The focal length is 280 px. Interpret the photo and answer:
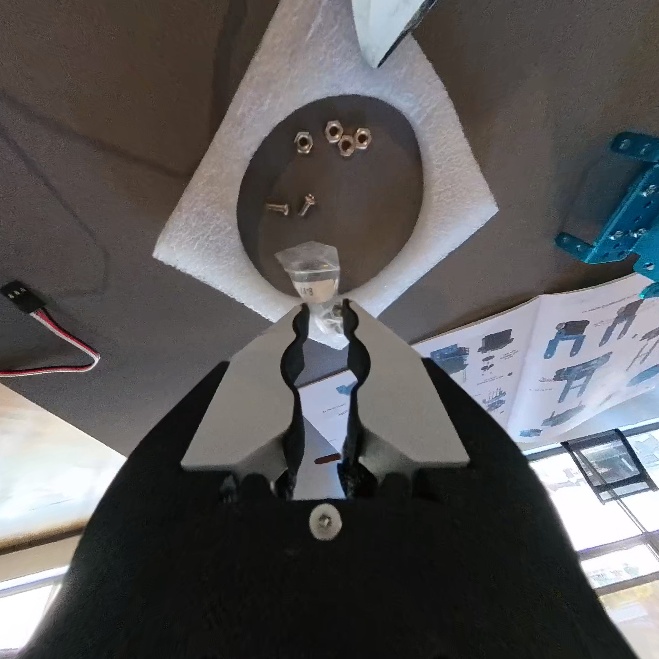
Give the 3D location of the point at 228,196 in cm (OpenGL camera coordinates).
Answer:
(-4.1, 5.4, -11.1)

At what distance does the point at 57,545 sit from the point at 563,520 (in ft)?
16.806

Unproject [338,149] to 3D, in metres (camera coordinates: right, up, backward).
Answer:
(0.004, 0.075, -0.115)

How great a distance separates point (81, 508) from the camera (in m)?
2.637

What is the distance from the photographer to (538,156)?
134 millimetres

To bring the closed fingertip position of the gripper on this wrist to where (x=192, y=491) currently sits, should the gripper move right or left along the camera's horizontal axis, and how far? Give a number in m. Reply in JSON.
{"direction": "left", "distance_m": 0.027}

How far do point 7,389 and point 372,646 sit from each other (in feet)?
7.533

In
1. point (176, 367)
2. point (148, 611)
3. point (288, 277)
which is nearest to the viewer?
point (148, 611)

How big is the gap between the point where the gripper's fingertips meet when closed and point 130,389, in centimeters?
14.9

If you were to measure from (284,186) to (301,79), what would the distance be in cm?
3.7

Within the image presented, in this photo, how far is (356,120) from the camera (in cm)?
11.1

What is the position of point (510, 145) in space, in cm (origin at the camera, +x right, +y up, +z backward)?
(8.4, 8.6, -12.8)

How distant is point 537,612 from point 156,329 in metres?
0.182

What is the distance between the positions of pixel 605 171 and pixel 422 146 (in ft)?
0.362

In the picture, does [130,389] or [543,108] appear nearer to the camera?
[543,108]

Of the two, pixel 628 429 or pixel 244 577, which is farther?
pixel 628 429

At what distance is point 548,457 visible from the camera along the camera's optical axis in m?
3.108

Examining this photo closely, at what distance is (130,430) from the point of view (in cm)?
22.1

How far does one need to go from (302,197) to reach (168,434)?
108 millimetres

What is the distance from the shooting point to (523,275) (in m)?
0.186

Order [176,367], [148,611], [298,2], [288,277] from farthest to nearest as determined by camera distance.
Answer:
[176,367]
[288,277]
[298,2]
[148,611]

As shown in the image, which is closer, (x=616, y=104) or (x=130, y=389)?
(x=616, y=104)

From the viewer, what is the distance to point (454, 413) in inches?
2.97

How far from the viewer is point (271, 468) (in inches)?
2.76

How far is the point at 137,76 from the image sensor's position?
0.091m

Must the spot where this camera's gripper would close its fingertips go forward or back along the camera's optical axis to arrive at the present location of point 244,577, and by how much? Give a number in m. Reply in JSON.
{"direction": "back", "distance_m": 0.109}

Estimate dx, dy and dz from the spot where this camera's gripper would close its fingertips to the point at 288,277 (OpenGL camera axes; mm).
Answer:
(-21, 15, 0)
